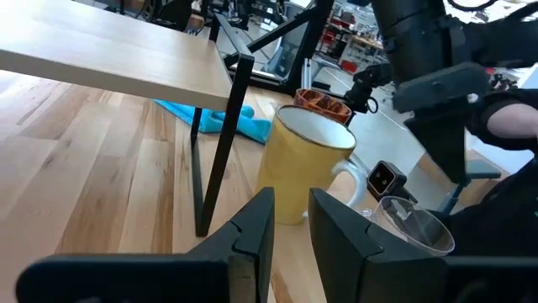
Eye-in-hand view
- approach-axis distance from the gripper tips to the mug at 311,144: 15.7 cm
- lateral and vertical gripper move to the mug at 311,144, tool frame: right 2.9 cm / down 2.7 cm
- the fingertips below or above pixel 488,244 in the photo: above
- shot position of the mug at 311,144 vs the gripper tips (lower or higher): higher
